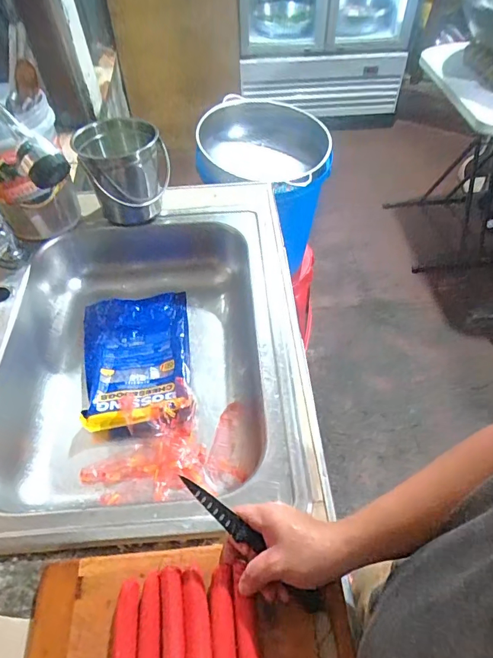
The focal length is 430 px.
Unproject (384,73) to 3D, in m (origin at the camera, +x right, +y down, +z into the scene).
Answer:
(0.627, -1.161, 1.975)

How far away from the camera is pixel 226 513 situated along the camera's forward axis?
0.47m

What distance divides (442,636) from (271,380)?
1.309 ft

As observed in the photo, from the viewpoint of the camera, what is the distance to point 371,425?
4.981ft

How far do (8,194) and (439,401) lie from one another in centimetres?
145.0

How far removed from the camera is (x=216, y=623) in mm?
446

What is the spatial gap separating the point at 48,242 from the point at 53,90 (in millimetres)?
1171

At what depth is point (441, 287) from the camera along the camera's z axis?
1.77m

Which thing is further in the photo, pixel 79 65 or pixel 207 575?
pixel 79 65

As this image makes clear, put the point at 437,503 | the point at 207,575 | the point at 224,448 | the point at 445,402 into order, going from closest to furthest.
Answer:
the point at 437,503
the point at 207,575
the point at 224,448
the point at 445,402

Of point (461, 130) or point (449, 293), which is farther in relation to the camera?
point (461, 130)

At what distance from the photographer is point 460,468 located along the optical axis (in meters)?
0.42

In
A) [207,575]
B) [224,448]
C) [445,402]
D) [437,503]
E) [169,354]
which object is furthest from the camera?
[445,402]

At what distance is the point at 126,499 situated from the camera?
2.179ft

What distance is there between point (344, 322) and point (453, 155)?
135.2cm

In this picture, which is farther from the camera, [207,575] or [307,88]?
[307,88]

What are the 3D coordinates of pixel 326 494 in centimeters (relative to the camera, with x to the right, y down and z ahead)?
(10.1, 20.9, 54.8)

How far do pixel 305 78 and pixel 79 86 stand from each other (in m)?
1.01

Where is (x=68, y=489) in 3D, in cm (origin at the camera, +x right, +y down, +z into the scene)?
(-27.3, 24.6, 66.4)

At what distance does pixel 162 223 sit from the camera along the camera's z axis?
2.832 ft

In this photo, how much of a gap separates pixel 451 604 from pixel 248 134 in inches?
46.32

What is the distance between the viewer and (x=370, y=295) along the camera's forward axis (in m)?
1.79

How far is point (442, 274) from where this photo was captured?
5.951ft
